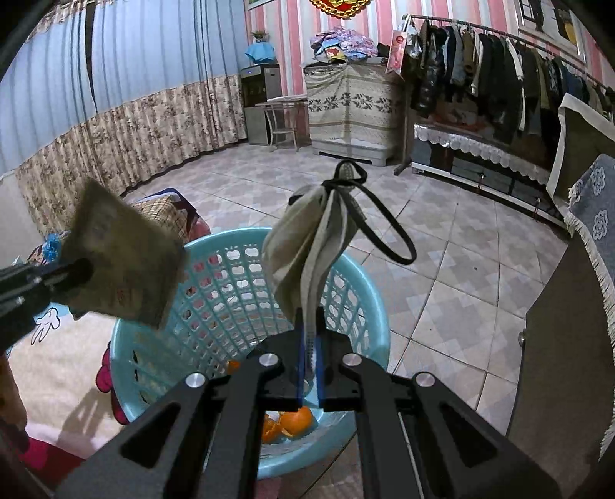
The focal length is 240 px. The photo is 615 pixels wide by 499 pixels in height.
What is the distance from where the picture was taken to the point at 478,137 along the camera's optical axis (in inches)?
51.76

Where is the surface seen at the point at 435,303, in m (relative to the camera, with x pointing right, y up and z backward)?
(0.464, -0.190, -0.761)

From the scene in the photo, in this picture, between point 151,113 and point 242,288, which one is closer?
point 242,288

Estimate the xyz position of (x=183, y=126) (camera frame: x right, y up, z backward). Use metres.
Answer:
(-1.423, 1.434, -2.153)

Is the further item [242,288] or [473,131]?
[473,131]

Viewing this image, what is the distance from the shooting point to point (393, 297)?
31.65 inches

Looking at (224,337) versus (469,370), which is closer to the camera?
(224,337)

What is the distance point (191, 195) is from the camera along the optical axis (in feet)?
5.338

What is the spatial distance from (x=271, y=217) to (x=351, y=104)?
1174 mm

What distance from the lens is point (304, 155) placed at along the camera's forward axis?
2129 mm

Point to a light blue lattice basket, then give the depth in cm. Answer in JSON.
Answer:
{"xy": [364, 276], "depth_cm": 20.2}

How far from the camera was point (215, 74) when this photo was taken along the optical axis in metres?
2.067

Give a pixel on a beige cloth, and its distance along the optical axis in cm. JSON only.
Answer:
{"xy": [307, 246], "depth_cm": 10.1}

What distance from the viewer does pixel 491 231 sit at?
1.070 metres

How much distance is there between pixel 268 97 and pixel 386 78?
1.494 meters

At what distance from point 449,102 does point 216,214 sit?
1980 millimetres

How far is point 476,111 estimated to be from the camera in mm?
1314

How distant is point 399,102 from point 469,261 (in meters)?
1.413

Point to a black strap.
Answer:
(388,230)

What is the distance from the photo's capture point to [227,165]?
212.1 cm
